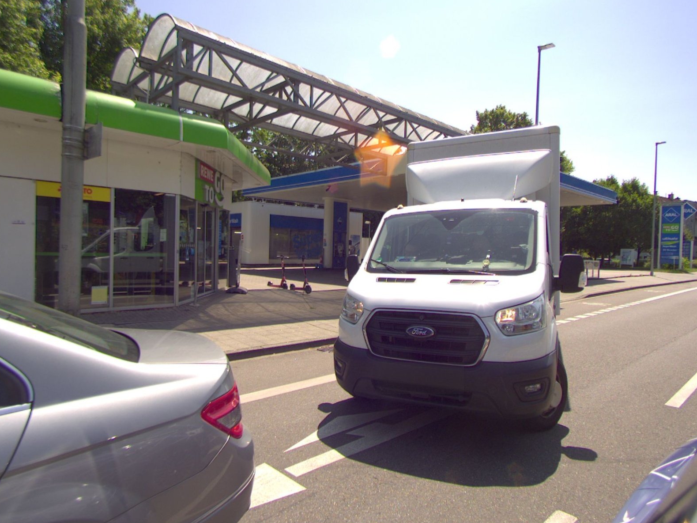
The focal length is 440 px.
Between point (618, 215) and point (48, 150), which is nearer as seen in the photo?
point (48, 150)

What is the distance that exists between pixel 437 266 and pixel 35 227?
23.9 feet

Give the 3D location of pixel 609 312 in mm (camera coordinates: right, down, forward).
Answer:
(7244, 1381, 12896)

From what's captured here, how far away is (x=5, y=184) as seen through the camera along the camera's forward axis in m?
7.13

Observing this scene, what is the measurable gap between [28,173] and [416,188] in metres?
6.74

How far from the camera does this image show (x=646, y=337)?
354 inches

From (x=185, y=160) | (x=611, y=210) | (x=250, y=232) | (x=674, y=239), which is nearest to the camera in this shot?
(x=185, y=160)

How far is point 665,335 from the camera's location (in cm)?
931

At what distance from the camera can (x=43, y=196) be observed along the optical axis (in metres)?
7.58

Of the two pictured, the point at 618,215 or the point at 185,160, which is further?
the point at 618,215

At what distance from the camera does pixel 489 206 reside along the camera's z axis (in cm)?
486

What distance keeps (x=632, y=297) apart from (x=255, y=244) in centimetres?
2199

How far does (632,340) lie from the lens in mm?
8718

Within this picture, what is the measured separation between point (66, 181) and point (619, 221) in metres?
62.5

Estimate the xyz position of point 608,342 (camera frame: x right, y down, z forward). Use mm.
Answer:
(4691, 1409, 8393)

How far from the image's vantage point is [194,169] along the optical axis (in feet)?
33.4

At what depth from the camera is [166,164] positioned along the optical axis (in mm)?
9117

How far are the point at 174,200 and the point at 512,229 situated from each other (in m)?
6.81

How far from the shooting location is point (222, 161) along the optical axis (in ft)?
34.0

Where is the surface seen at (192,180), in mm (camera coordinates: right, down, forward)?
(-3691, -1833, 10066)

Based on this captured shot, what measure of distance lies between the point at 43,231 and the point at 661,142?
139ft

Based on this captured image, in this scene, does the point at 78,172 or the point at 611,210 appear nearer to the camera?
the point at 78,172

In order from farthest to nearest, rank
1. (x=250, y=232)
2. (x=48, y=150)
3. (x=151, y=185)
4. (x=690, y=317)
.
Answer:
(x=250, y=232), (x=690, y=317), (x=151, y=185), (x=48, y=150)
